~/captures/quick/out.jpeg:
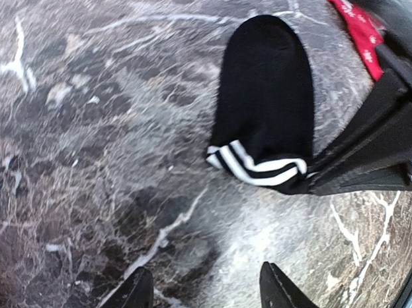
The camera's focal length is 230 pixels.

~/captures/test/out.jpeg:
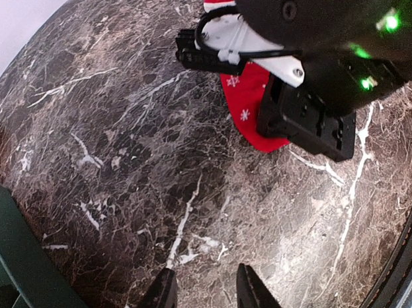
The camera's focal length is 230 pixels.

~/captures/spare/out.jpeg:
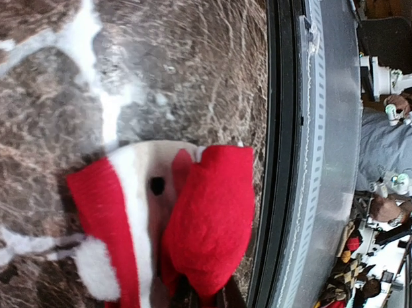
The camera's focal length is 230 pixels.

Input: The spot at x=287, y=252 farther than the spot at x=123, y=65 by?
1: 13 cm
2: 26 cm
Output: 1
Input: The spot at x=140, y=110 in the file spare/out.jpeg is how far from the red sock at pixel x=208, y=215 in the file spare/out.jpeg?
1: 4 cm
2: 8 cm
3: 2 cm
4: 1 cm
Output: 1
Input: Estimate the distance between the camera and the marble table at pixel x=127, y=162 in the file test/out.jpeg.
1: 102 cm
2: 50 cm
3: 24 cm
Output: 3
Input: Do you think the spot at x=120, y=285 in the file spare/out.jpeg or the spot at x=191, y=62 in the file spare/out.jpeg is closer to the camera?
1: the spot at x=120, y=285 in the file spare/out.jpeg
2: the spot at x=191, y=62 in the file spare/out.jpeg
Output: 1
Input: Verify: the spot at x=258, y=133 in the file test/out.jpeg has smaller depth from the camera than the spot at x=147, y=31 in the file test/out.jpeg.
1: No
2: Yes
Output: 2
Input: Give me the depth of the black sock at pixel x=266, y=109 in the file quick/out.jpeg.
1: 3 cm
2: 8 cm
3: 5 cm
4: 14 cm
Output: 4
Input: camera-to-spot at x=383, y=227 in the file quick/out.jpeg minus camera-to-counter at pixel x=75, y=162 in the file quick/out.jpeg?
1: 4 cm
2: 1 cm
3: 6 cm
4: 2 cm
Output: 3
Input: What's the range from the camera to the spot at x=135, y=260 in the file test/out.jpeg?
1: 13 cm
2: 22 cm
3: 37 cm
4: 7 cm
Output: 2
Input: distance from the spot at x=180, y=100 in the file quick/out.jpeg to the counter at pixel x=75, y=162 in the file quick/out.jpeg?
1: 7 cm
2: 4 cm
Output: 1
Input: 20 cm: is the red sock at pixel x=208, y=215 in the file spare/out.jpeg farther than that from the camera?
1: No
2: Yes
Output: 1
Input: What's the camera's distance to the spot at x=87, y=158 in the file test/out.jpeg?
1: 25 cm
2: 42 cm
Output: 1
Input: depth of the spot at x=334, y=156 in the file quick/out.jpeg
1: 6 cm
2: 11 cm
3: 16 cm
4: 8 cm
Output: 2
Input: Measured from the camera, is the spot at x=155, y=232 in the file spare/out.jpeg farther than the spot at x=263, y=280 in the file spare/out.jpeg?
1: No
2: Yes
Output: 1
